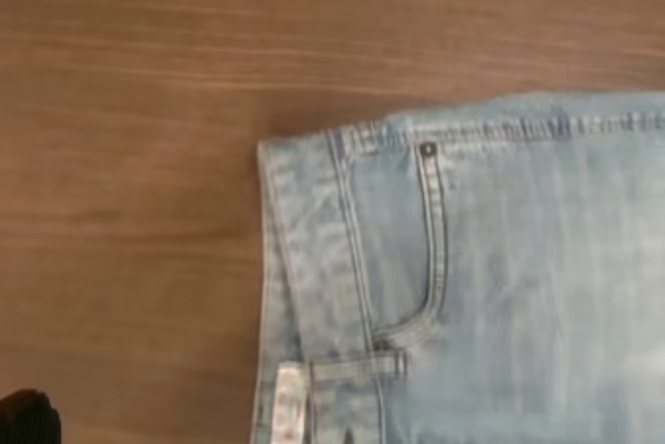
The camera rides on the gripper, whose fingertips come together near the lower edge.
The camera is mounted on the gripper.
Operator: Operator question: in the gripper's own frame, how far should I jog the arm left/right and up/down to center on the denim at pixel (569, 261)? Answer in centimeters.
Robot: Shift 11.6 cm right and 12.0 cm down.
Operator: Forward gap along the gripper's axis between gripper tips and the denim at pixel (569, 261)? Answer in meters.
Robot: It's 0.245 m.
